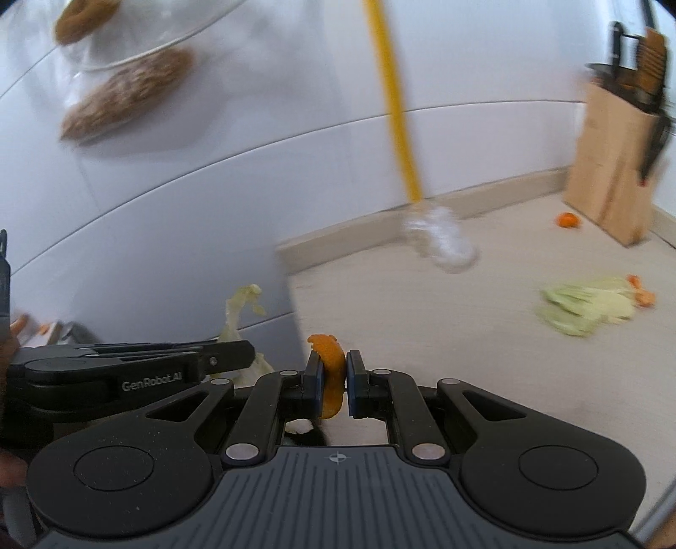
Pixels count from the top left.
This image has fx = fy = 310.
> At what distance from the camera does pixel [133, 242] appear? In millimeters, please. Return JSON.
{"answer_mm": 348}
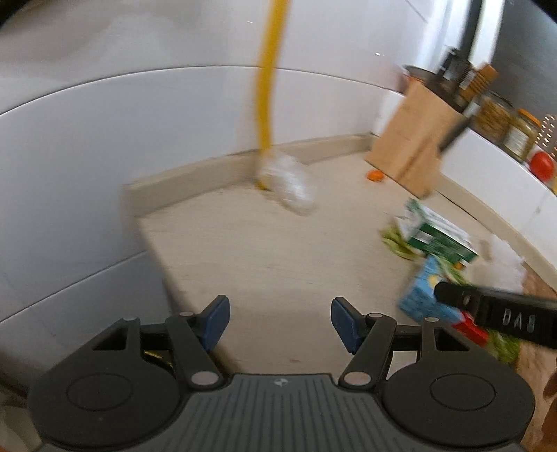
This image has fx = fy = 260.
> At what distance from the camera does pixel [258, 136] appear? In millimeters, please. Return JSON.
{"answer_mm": 360}
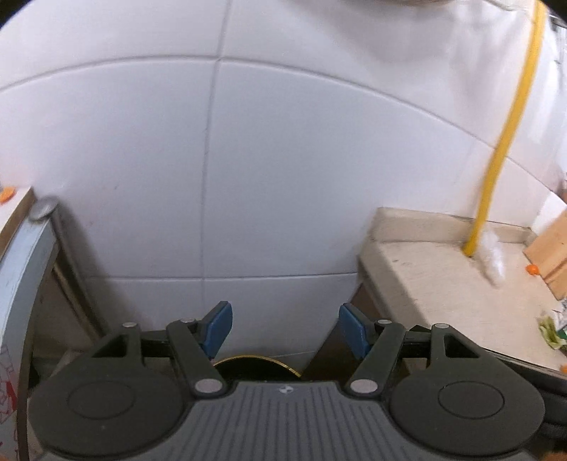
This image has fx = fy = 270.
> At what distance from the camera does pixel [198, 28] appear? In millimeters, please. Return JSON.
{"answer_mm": 141}
